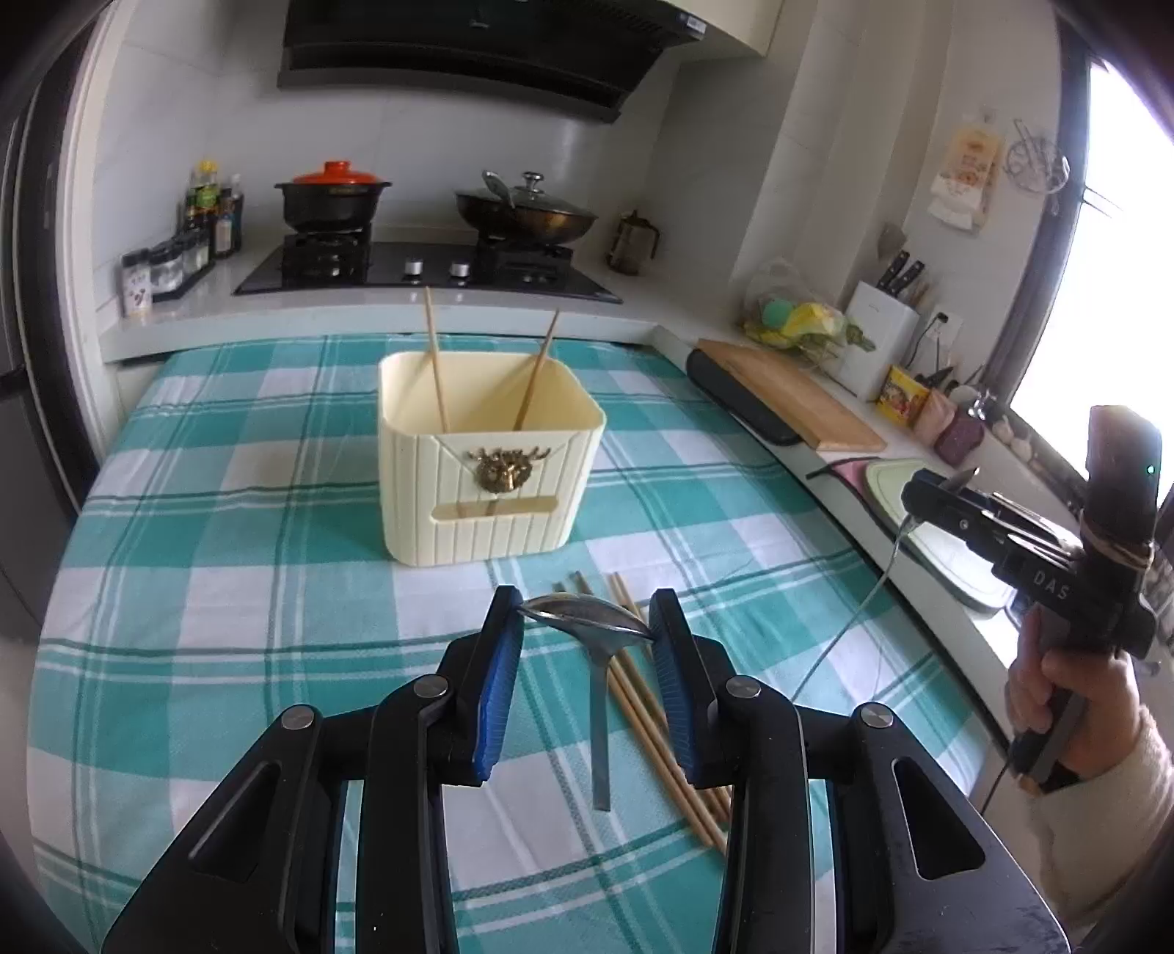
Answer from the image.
distance the cream utensil holder at pixel 475,492 to the spoon at pixel 585,614:
0.204 m
width (the cream utensil holder at pixel 475,492):
0.152 m
the checked cloth at pixel 230,584 camera range:
0.264 m
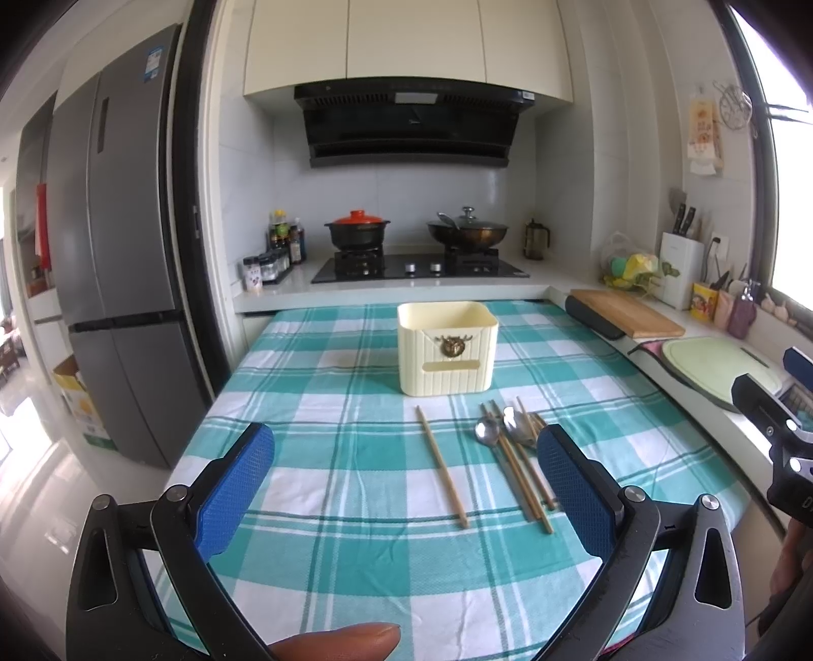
distance the wooden chopstick at pixel 433,444 to the cream utensil holder at pixel 447,342:
0.157 m
the fridge at pixel 142,370 camera range:
0.895 m
